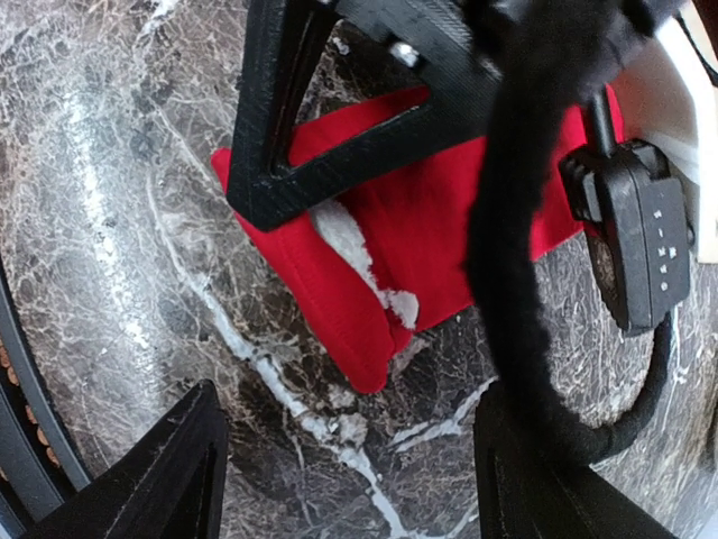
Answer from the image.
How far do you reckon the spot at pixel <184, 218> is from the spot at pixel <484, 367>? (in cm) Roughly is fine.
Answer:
The distance separating the spot at pixel <184, 218> and the spot at pixel <484, 367> is roughly 12 cm.
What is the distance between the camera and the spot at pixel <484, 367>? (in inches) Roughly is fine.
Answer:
In camera coordinates, the spot at pixel <484, 367> has a depth of 6 in.
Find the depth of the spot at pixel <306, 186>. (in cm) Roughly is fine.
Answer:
Relative to the camera, the spot at pixel <306, 186> sits at a depth of 9 cm.
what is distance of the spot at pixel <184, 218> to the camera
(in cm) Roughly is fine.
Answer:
The range from the camera to the spot at pixel <184, 218> is 11 cm.
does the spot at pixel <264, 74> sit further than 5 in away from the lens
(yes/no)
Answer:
No.
